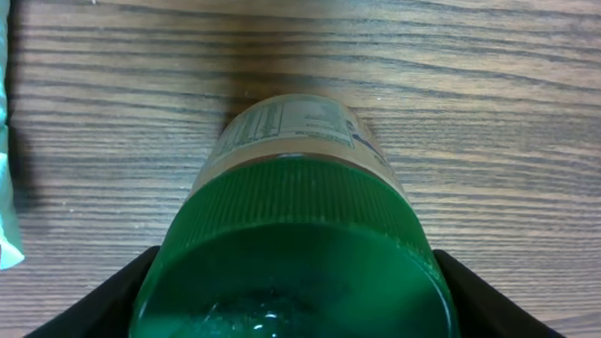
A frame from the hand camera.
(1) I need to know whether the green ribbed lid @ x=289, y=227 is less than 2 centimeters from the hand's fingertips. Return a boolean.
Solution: False
